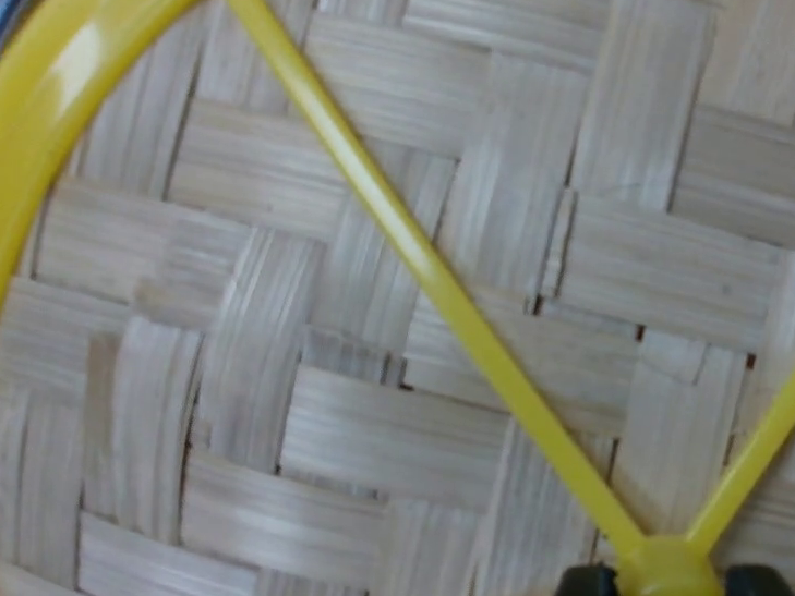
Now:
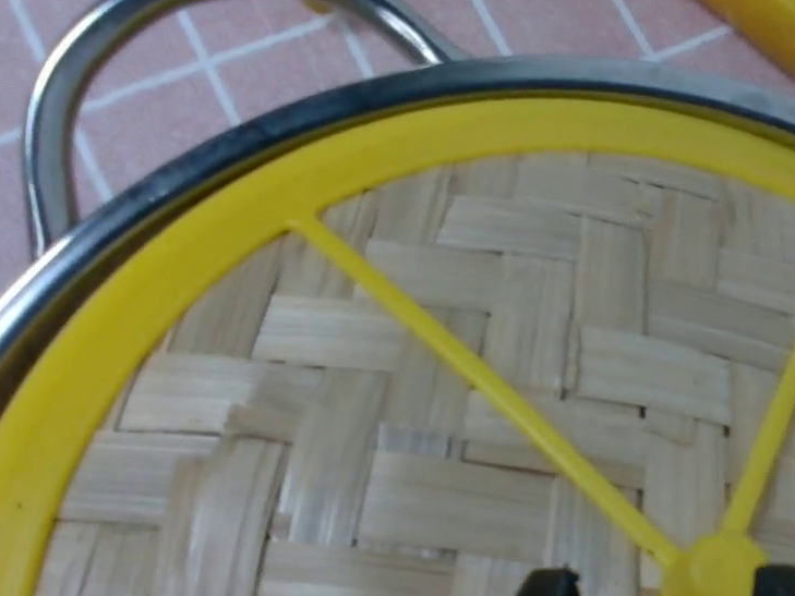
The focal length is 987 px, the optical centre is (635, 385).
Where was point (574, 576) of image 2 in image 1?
on the gripper
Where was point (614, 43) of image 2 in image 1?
out of view
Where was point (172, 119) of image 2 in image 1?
out of view
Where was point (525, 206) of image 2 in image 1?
out of view
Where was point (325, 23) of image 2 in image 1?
out of view
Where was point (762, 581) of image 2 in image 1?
on the gripper
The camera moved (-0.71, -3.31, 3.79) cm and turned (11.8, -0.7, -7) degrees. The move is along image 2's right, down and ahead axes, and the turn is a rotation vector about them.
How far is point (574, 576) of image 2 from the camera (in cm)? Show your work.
Same point in image 1: it moves with the camera, so can't triangulate
Depth by eye ≈ 11.3 cm
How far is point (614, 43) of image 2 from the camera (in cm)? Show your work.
Same point in image 1: out of view, so can't triangulate
Depth by eye ≈ 30.3 cm
